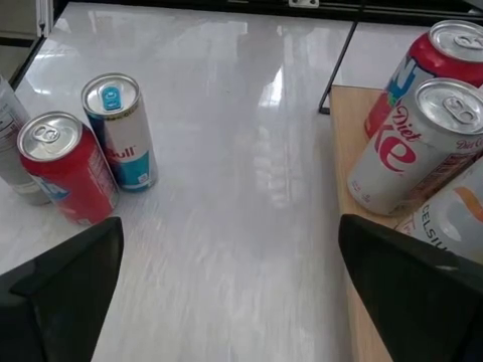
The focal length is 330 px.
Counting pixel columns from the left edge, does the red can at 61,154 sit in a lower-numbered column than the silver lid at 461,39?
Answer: Yes.
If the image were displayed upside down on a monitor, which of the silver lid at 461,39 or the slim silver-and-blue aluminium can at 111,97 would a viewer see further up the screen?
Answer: The slim silver-and-blue aluminium can.
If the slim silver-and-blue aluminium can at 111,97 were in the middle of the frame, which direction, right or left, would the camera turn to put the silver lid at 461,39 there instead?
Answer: Right.
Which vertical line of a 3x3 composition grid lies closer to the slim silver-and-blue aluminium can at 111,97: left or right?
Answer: Left.
